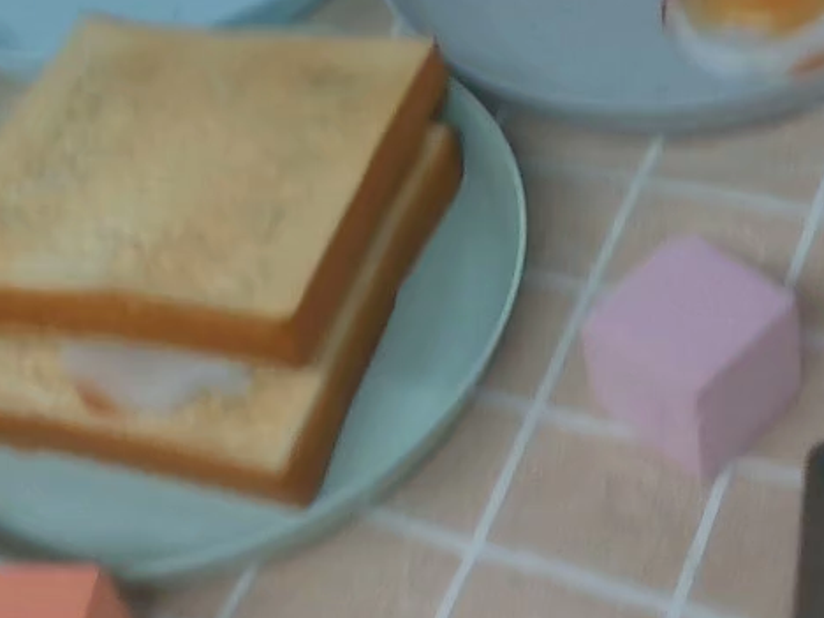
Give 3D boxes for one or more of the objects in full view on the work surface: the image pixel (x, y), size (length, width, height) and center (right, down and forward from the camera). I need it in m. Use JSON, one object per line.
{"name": "purple block", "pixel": [696, 351], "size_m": [0.039, 0.036, 0.035], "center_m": [0.066, 0.014, 0.372]}

